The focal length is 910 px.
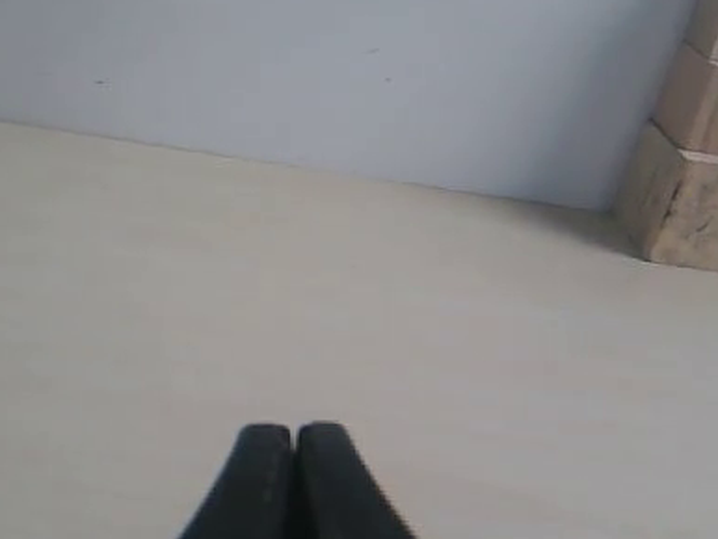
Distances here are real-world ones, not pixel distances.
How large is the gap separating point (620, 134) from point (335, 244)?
0.250 meters

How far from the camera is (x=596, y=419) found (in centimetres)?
49.1

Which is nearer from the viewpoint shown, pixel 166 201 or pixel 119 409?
pixel 119 409

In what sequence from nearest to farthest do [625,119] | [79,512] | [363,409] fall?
[79,512] → [363,409] → [625,119]

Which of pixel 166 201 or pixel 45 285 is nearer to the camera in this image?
pixel 45 285

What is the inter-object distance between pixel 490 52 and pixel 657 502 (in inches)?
13.60

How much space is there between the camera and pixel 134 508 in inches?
14.53

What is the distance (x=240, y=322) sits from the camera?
19.58 inches

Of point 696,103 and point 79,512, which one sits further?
point 696,103

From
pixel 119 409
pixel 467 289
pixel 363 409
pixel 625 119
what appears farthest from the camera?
pixel 625 119

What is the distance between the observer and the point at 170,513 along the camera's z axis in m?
0.371

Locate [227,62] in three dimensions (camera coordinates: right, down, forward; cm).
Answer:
(-9.4, -15.0, 65.0)

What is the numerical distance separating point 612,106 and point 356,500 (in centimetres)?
64.1

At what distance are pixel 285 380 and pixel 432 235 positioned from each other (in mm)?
211

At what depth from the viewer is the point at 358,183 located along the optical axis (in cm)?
69.0

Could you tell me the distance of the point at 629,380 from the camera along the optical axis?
20.90 inches

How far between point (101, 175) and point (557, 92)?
334 mm

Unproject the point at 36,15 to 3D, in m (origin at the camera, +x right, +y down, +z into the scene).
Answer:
(-0.226, -0.178, 0.624)

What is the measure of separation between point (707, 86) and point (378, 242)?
0.242 m

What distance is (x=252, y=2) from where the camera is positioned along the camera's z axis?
630 mm

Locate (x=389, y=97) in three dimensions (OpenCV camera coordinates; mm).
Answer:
(22, -127, 674)

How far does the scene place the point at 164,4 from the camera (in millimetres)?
626

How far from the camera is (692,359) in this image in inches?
22.33
